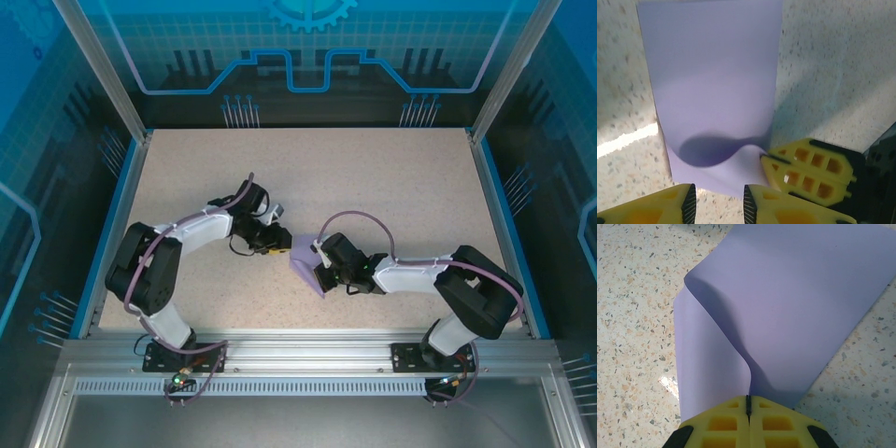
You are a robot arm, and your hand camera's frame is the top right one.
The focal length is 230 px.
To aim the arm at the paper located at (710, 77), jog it 0.6 cm to the left and 2.7 cm up.
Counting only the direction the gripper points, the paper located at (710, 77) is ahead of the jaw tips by 6.9 cm.
